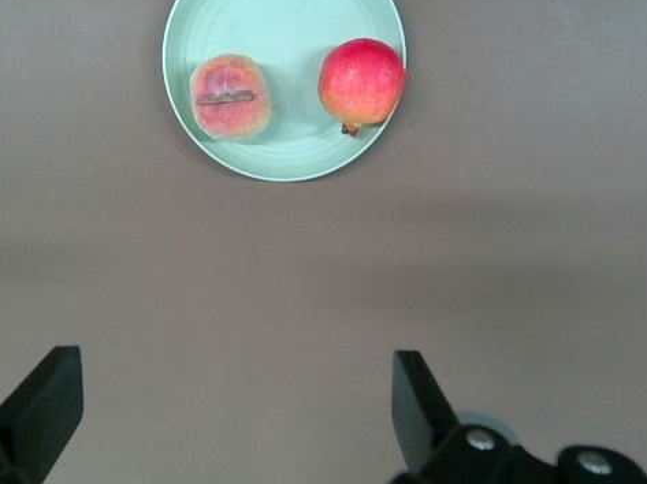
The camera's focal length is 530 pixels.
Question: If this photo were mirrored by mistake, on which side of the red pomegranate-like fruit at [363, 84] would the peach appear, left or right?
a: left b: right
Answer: b

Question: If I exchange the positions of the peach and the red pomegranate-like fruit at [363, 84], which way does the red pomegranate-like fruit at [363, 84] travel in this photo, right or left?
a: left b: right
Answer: a

